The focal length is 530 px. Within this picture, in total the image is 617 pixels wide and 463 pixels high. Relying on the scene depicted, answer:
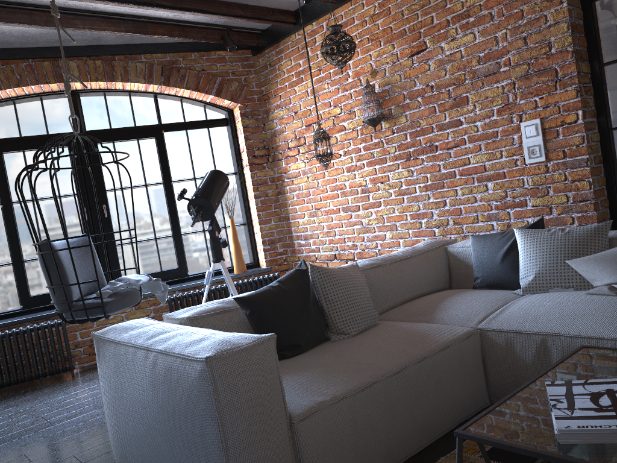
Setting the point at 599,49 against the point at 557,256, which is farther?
the point at 599,49

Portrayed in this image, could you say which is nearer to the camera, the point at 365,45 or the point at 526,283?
the point at 526,283

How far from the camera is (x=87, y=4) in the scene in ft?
12.6

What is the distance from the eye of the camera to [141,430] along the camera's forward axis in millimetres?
1902

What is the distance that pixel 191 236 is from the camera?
4195cm

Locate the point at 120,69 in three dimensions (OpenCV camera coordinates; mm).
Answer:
(-1668, -1469, 4734)

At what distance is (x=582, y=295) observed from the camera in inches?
96.7

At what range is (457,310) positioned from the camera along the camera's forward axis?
2.70m

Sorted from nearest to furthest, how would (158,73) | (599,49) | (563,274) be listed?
(563,274)
(599,49)
(158,73)

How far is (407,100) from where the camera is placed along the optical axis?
3939 mm

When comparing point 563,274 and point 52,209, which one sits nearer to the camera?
point 563,274

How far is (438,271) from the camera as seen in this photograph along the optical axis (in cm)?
335

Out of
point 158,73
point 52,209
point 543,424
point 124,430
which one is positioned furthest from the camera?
point 52,209

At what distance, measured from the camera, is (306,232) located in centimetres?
505

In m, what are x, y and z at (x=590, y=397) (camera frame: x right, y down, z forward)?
(0.71, 0.41, 1.35)

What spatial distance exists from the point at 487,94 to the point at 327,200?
1748 millimetres

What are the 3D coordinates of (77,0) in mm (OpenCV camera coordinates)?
(-1508, -1527, 3487)

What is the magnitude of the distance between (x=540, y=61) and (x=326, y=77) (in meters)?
1.85

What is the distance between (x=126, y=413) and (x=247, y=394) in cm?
67

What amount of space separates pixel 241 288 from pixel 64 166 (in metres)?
38.7

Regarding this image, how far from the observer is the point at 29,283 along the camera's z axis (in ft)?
125

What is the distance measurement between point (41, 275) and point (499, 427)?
42.0 meters

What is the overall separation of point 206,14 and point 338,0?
41.0 inches
